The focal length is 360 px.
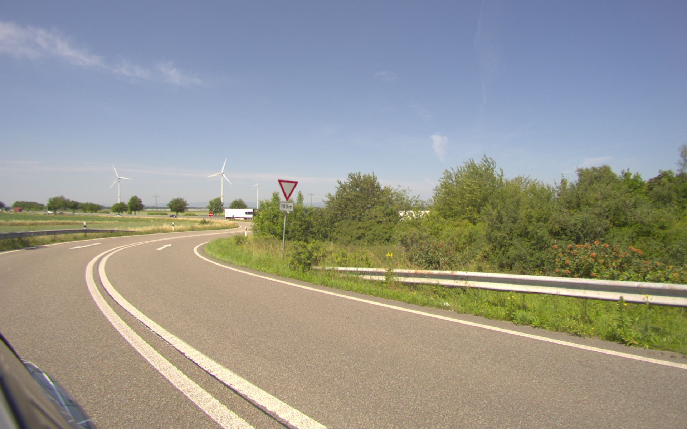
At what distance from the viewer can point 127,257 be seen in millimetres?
15938

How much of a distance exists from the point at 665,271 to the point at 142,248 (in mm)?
23516

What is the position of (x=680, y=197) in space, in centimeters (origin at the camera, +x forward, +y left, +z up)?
(5182, -4960, 224)

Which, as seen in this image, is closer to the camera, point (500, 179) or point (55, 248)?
point (55, 248)

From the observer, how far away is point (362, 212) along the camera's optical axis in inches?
1554

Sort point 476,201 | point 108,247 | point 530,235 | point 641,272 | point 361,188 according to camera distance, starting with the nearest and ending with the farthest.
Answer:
point 641,272
point 530,235
point 108,247
point 476,201
point 361,188

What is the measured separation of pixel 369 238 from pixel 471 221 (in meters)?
10.1

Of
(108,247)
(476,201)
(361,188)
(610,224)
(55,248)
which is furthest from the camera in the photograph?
(361,188)

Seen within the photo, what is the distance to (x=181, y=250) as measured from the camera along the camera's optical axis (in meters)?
20.8

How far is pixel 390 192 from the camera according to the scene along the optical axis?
3919 centimetres

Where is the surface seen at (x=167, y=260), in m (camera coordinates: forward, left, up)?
(14.93, 7.15, -1.94)

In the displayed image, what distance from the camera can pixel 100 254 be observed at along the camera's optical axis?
16.9 m

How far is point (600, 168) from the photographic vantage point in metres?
57.8

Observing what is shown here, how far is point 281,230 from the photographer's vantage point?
3362 centimetres

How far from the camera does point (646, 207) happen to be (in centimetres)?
1585

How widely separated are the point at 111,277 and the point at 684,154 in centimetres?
7401

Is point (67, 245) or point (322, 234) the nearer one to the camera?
point (67, 245)

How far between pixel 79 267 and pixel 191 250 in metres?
9.22

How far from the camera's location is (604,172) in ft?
189

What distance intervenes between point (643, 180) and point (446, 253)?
60147mm

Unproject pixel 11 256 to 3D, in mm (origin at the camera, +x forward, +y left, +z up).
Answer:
(14851, 13579, -1755)

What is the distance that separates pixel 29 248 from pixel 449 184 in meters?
32.7

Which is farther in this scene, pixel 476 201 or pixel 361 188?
pixel 361 188
